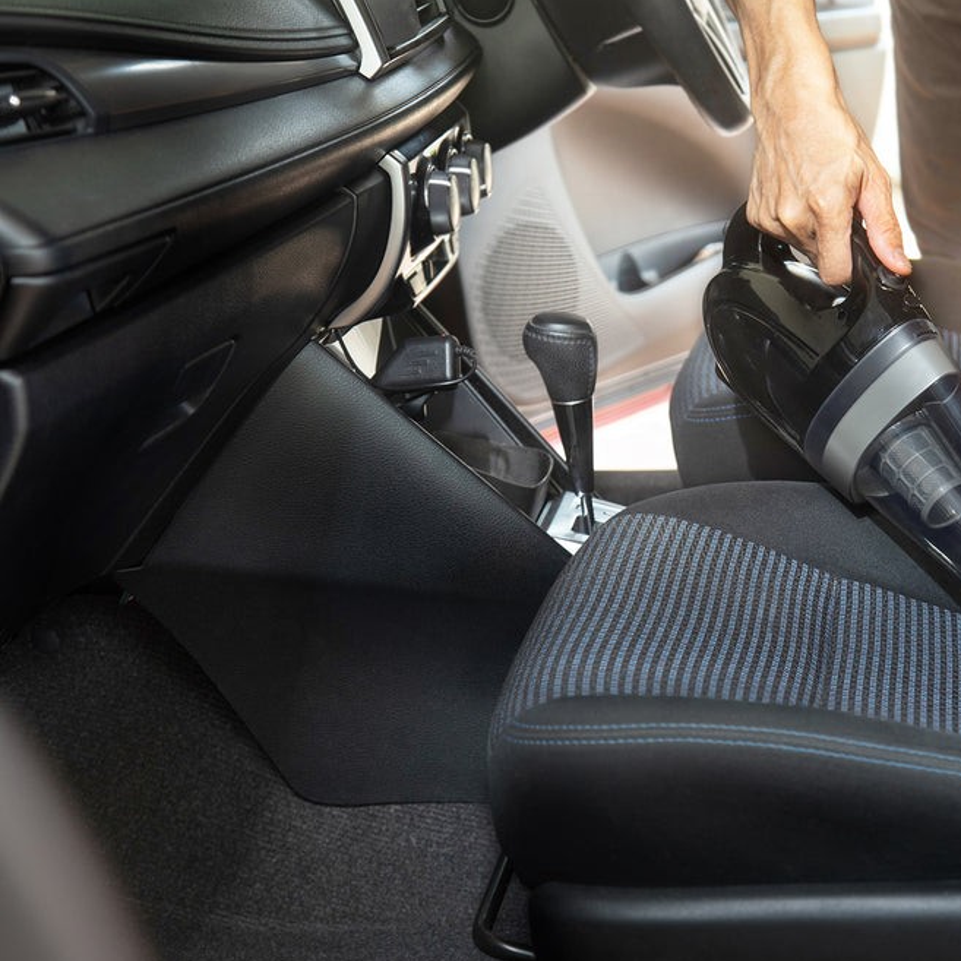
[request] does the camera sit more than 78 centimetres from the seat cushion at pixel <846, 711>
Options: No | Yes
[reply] Yes
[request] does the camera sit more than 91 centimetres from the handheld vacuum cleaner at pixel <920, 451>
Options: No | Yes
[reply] Yes
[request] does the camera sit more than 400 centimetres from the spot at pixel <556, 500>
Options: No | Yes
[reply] No
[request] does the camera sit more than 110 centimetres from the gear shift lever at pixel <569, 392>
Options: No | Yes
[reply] Yes
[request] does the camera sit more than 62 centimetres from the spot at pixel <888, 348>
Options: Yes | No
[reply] Yes
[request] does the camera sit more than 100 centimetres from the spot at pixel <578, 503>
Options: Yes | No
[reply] Yes
